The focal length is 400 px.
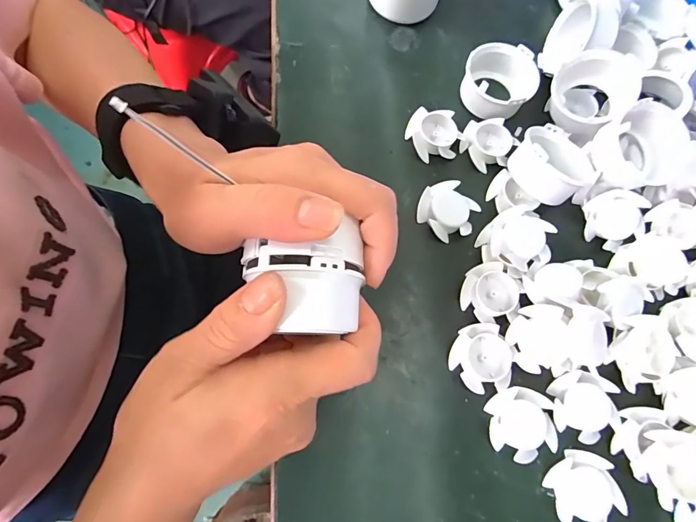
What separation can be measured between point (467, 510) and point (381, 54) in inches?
12.75

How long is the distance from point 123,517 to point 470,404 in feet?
0.607

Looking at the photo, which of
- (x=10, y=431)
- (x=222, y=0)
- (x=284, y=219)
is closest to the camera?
(x=284, y=219)

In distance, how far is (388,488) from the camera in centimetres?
22.6

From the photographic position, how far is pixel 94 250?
275mm

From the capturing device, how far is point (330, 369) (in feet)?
0.538

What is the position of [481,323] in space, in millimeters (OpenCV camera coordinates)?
(85, 39, 249)

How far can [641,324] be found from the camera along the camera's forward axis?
0.238 meters

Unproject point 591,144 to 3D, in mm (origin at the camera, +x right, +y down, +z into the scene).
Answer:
(169, -81, 269)

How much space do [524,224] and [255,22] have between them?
1.653ft

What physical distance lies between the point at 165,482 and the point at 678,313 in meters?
0.309

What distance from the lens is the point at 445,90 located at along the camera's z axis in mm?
306

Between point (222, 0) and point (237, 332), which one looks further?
point (222, 0)

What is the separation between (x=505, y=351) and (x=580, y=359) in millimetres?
41

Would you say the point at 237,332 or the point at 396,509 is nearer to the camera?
the point at 237,332

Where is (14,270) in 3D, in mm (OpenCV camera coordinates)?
(-171, 5, 208)

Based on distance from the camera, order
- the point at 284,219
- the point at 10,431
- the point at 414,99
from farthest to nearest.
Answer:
the point at 414,99
the point at 10,431
the point at 284,219

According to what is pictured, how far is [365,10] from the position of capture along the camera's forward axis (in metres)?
0.328

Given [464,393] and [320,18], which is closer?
[464,393]

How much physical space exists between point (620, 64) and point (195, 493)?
0.368 metres

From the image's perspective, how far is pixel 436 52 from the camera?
1.060 feet

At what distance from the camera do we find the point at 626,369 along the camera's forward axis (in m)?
0.244

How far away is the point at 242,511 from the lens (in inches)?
25.68
